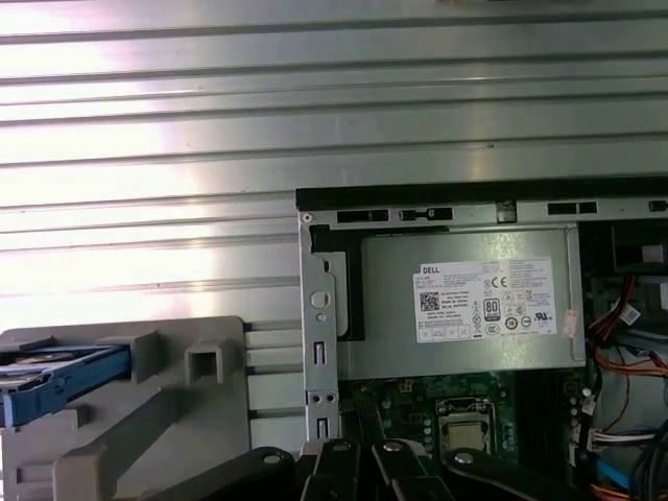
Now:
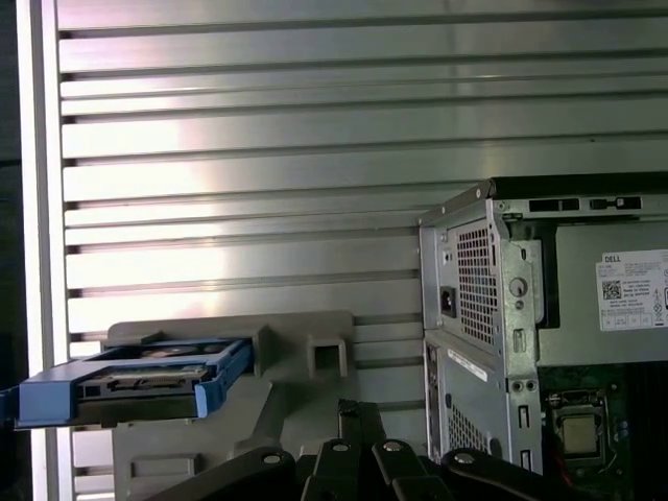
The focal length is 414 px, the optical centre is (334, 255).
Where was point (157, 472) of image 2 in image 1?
[42, 478]
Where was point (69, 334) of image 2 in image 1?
out of view
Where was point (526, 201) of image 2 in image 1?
[334, 213]
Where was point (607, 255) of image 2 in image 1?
[426, 266]
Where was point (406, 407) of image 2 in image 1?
[297, 413]
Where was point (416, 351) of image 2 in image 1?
hidden
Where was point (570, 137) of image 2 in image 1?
[466, 142]
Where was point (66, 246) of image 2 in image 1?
out of view
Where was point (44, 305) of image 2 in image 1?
out of view
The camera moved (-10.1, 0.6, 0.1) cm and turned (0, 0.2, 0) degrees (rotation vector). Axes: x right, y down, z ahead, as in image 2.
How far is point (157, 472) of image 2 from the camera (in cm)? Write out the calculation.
Match in image 1: (42, 478)
Lens distortion: small
Corrected for the turn = (42, 478) rotated by (0, -0.2, 0) degrees = (40, 479)
Parallax in x = 40 - 157 = -117 px
Pixels from centre = 40 - 334 = -294 px
Depth = (focal length · move right - pixels from centre · move ahead) / parallax = (414 · (-10.1) - (-294) · 0.1) / (-117) = (-4181.4 - (-29.4)) / (-117) = -4152 / (-117) = 35.5 cm
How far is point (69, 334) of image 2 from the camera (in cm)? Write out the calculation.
Match in image 1: out of view, so can't triangulate
Estimated depth ≈ 37.0 cm
